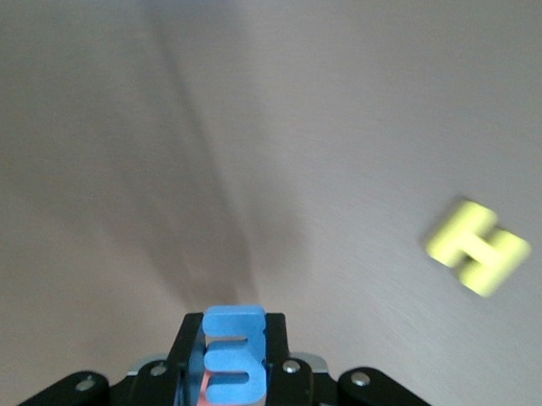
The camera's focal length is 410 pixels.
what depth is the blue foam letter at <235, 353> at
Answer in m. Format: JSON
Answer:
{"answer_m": 0.142}
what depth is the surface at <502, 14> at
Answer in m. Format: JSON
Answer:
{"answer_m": 0.179}
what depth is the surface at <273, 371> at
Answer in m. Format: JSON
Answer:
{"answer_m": 0.118}
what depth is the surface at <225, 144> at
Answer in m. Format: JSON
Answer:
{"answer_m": 0.186}
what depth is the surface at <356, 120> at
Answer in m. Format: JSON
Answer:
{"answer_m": 0.184}
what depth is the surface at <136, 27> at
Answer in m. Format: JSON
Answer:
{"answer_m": 0.179}
